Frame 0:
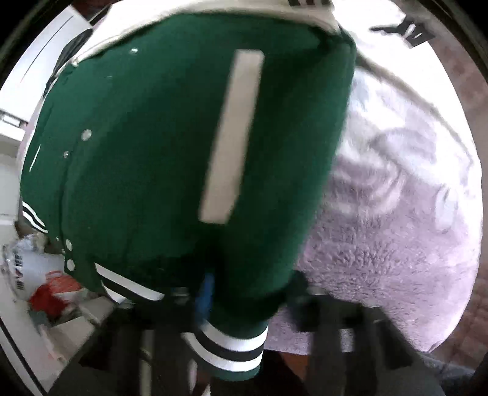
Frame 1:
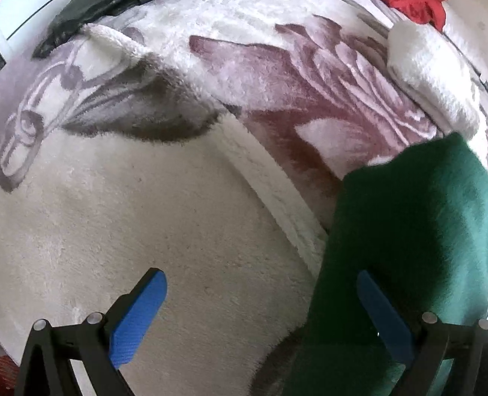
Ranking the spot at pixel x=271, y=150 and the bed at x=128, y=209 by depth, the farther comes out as the spot at pixel x=271, y=150.
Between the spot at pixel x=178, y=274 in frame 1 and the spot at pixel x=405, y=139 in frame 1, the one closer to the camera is the spot at pixel x=178, y=274 in frame 1.
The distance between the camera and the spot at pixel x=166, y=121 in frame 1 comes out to 8.0 inches.
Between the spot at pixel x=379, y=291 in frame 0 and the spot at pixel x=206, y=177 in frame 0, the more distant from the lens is the spot at pixel x=379, y=291 in frame 0.
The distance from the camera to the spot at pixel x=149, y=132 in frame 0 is 4.5 inches.
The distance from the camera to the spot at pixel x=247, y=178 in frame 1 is 7.7 inches.
